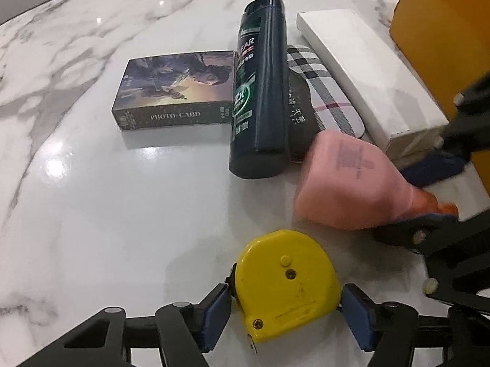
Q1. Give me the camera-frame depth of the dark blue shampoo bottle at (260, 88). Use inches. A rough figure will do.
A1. The camera is 6 in from the dark blue shampoo bottle at (260, 88).

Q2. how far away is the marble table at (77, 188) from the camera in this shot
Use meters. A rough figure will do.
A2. Estimated at 0.17 m.

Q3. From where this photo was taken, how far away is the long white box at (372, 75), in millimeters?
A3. 204 mm or so.

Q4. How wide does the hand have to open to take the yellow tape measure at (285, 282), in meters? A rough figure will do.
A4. Best guess: 0.05 m.

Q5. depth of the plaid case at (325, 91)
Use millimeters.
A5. About 200 mm.

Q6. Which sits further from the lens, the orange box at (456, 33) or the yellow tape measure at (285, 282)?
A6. The orange box is further away.

